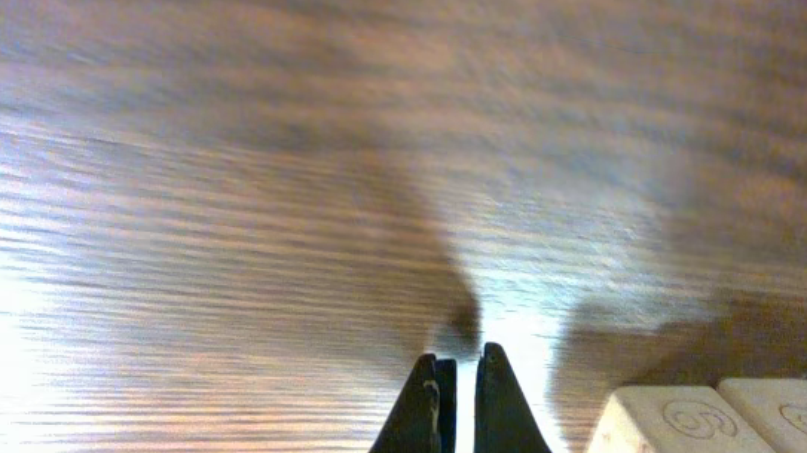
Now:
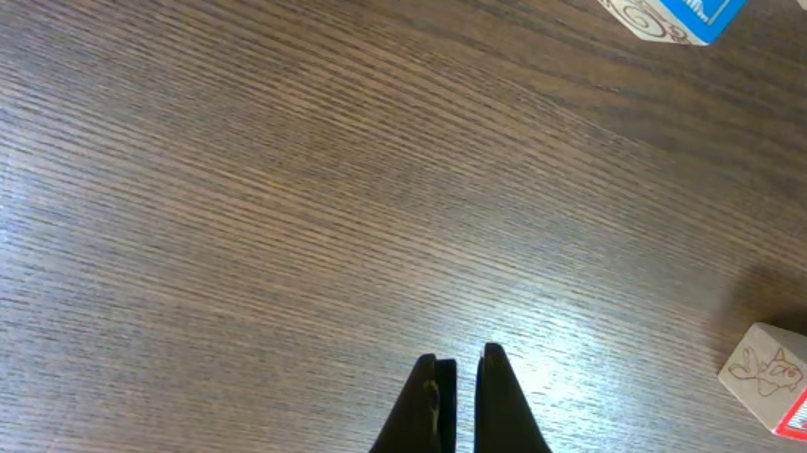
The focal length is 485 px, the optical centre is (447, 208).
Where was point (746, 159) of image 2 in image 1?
[485, 130]
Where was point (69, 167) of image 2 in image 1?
out of view
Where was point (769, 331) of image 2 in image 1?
[629, 406]
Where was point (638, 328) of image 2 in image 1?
hidden
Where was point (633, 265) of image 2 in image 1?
[339, 356]
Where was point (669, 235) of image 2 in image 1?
[385, 295]
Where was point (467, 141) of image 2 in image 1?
out of view
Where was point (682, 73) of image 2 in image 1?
out of view
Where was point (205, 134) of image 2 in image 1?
out of view
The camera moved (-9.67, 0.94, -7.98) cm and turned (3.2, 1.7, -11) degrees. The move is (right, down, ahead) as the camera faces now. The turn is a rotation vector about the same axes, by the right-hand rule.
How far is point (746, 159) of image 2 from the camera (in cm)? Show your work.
Match in image 1: (485, 130)
Lens distortion: small
Corrected for the turn = (485, 130) rotated by (-3.2, -1.7, 11) degrees = (482, 165)
Shift in x = 482 - 746 = -264 px
Pixels from centre = 482 - 447 = 35 px
Depth = (focal length * move right - pixels from centre * move ahead) / shift = (485 * (-9.67) - 35 * (-7.98)) / (-264) = (-4689.95 - (-279.3)) / (-264) = -4410.65 / (-264) = 16.7 cm
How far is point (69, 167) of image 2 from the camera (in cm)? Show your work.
Match in image 1: out of view, so can't triangulate
Estimated depth ~ 13.1 cm
